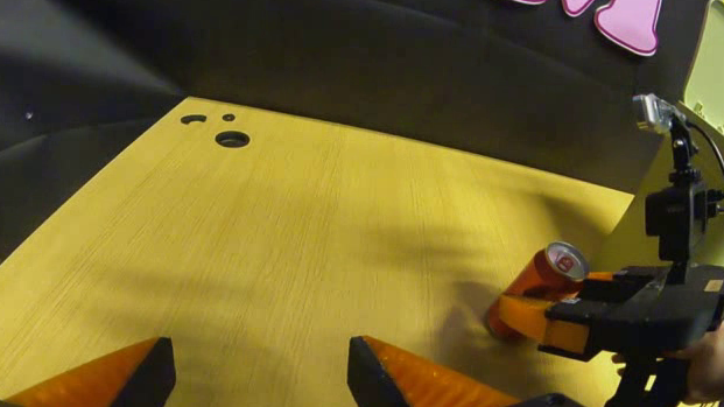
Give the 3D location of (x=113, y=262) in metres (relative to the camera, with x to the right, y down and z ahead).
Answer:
(-0.234, 0.071, 0.298)

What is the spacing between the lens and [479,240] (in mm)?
490

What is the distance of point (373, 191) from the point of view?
1.713ft

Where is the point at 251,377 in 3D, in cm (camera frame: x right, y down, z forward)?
(-7.8, 15.8, 25.7)

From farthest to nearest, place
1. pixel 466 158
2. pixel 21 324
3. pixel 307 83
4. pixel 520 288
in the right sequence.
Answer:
pixel 466 158, pixel 307 83, pixel 520 288, pixel 21 324

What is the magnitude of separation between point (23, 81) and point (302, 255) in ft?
1.85

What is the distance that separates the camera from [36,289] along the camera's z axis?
0.774ft

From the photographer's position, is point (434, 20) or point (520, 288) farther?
point (434, 20)

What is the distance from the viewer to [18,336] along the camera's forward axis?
19.2 centimetres

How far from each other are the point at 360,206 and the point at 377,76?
0.24m

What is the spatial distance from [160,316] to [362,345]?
0.701 ft

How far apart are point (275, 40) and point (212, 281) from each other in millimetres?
413

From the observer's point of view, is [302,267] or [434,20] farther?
[434,20]

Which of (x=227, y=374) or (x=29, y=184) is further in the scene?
(x=29, y=184)

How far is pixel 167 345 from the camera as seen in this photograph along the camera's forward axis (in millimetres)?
139

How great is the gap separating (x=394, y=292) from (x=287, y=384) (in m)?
0.16

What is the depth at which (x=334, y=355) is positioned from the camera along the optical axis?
0.978 ft

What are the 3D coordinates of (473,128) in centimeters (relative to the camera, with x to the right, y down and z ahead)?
(20.4, -14.3, 63.2)

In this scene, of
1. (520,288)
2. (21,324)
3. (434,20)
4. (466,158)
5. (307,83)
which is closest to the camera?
(21,324)

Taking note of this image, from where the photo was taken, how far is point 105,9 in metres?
0.41

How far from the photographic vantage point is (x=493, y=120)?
0.62m

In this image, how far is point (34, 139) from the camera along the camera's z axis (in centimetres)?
47.0

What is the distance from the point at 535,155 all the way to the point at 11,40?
0.96m
